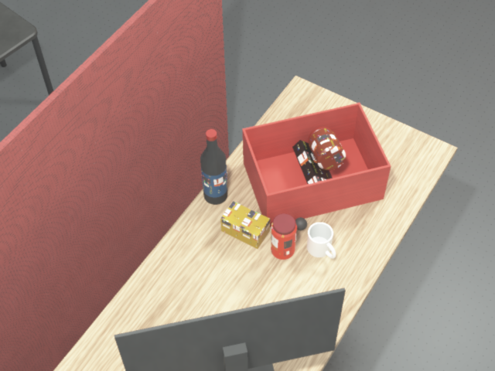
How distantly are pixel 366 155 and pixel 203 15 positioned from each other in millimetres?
724

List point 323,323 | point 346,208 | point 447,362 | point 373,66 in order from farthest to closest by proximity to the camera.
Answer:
1. point 373,66
2. point 447,362
3. point 346,208
4. point 323,323

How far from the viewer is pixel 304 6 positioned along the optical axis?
163.69 inches

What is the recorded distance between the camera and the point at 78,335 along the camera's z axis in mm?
2927

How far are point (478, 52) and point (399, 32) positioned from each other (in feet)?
1.323

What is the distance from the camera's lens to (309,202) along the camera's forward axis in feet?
7.767

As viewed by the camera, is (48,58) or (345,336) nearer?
(345,336)

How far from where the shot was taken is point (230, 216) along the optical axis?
7.737 feet

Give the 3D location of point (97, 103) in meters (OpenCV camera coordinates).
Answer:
(-0.440, -0.242, 2.342)

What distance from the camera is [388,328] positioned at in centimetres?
307.9

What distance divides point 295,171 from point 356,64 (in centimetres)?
152.6

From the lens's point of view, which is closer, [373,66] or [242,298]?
[242,298]

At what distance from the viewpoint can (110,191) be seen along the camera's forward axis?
264.9 centimetres

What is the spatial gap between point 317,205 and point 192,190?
970mm

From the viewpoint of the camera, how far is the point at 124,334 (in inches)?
68.32

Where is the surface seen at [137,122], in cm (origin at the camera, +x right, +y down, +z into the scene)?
(-36.0, -20.6, 260.1)

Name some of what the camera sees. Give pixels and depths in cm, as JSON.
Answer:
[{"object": "jar", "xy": [283, 236], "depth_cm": 224.3}, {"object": "box", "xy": [245, 225], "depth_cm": 233.9}]

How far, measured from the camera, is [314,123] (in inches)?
98.10
